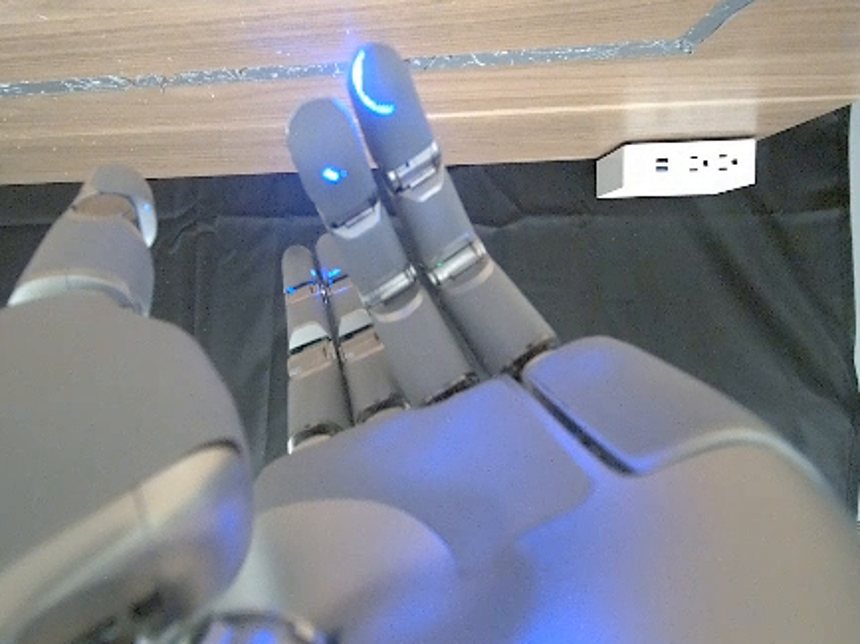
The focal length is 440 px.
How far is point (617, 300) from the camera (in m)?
0.537
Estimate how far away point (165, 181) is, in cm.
58.5
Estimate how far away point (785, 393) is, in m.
0.496
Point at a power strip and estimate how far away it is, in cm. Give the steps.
Position in the image: (682, 167)
Endpoints: (674, 143), (676, 195)
Apparent size = √((676 − 674)² + (195 − 143)²) = 52 px
Actual size ≈ 5.6 cm
Depth = focal length × actual size / apparent size = 440 × 5.6 / 52 = 47.4 cm
